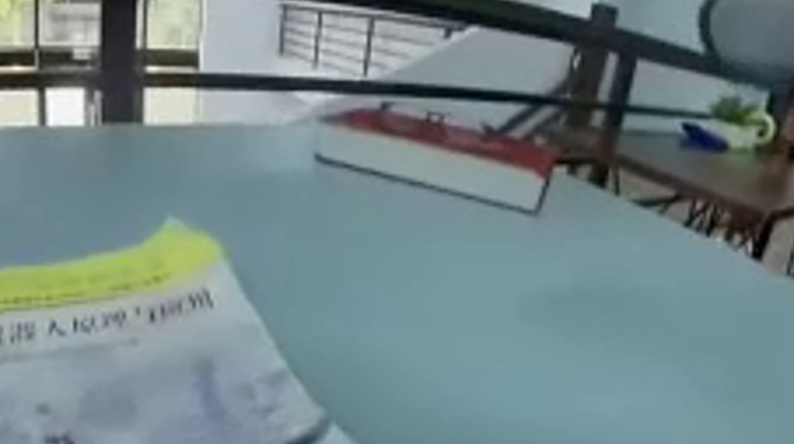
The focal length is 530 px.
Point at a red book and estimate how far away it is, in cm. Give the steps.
Position in the image: (459, 159)
Endpoints: (320, 126), (548, 180)
Span in pixels = sqrt((548 - 320)**2 + (180 - 126)**2) = 234 px
True span ~ 27.3 cm
Distance = focal length * true span / span in pixels = 530 * 27.3 / 234 = 61.8 cm
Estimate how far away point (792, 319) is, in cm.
40.6
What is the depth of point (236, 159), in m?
0.609
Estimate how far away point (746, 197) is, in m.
0.949
